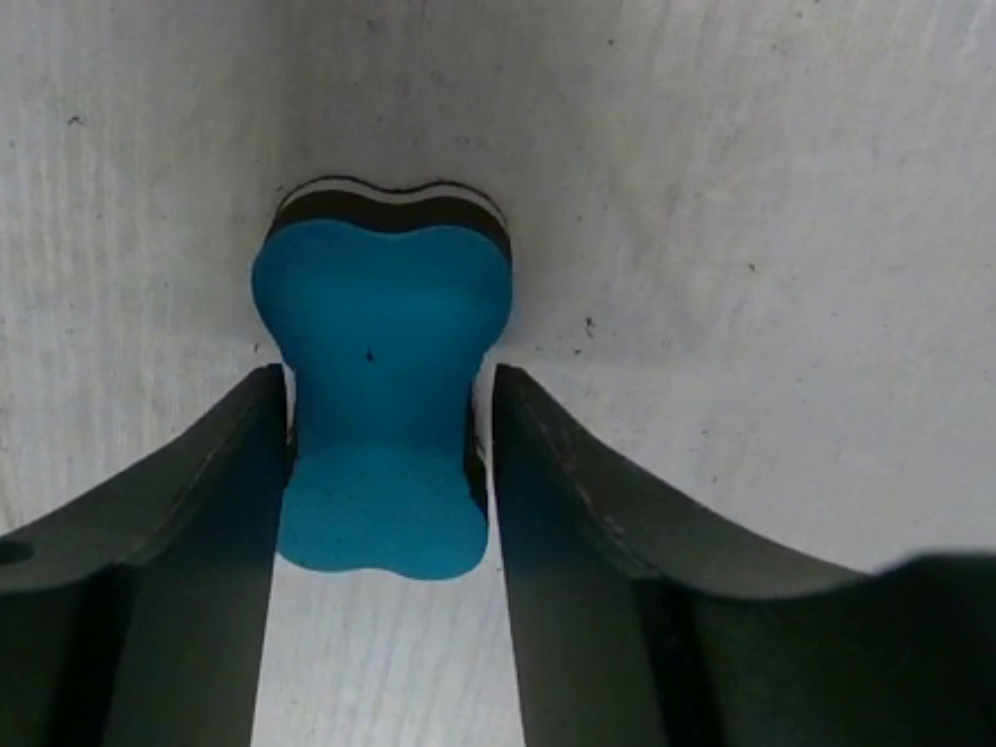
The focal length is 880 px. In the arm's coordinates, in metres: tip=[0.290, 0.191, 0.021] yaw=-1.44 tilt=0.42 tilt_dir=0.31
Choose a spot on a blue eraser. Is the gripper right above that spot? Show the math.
Blue eraser: at (376, 319)
Where the gripper would land: (385, 388)
Error right in the image ≈ -0.001 m
Error up in the image ≈ 0.018 m
Image right, in the arm's axes = (cos(yaw), sin(yaw)) = (cos(-1.44), sin(-1.44)) = (0.130, -0.991)
Image up, in the arm's axes = (-sin(yaw), cos(yaw)) = (0.991, 0.130)
Move = error right × image right + error up × image up = -0.001 × (0.130, -0.991) + 0.018 × (0.991, 0.130) = (0.018, 0.003) m
Target = tip + move = (0.290, 0.191) + (0.018, 0.003) = (0.308, 0.194) m
Distance to move = √(0.018² + 0.003²) = 0.018 m
Lined up (within 0.02 m)? 0.018 < 0.02, so yes
